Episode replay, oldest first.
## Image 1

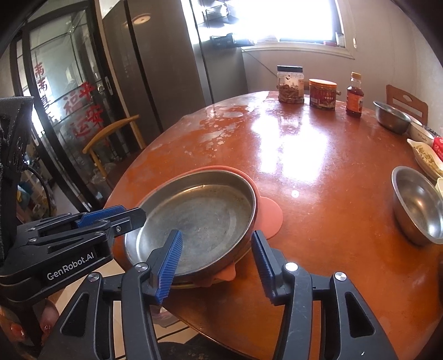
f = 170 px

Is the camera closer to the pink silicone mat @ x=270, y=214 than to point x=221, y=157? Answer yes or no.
yes
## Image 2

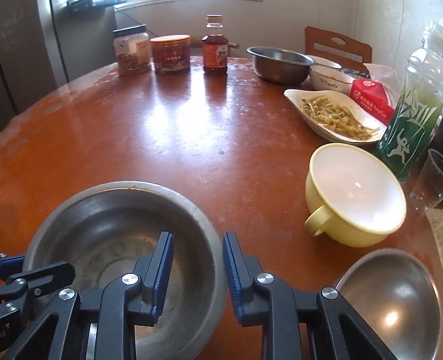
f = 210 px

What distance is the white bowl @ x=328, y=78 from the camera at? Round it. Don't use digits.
thirty-six centimetres
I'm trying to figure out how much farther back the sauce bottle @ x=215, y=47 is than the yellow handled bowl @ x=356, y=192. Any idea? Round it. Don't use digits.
twenty-two centimetres
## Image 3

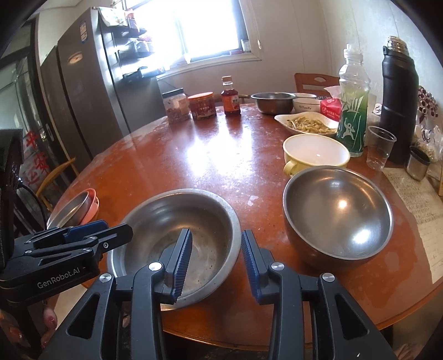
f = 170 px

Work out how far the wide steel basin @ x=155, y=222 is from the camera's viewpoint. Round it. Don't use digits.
twenty-one centimetres
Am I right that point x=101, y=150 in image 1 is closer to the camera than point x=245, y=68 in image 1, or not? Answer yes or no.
no
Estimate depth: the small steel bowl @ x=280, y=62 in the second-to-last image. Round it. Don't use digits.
forty centimetres
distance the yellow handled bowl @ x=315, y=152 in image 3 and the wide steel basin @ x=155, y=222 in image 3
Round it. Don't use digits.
twenty-eight centimetres
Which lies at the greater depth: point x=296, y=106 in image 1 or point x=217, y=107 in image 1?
point x=217, y=107 in image 1
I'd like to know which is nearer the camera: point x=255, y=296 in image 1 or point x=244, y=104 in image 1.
point x=255, y=296 in image 1
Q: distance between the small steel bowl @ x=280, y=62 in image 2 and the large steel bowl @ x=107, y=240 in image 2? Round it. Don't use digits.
forty-five centimetres
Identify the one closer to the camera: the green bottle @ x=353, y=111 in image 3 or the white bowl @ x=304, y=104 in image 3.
the green bottle
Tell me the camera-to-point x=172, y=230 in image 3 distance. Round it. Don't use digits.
twenty-one centimetres
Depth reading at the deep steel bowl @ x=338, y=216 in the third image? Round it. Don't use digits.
fifteen centimetres
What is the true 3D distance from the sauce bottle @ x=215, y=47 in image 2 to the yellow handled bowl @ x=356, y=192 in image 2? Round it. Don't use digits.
forty-two centimetres
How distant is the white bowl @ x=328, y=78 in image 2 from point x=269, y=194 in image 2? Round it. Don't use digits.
thirty-one centimetres
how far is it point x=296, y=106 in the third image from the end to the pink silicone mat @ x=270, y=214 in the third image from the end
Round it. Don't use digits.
forty-nine centimetres
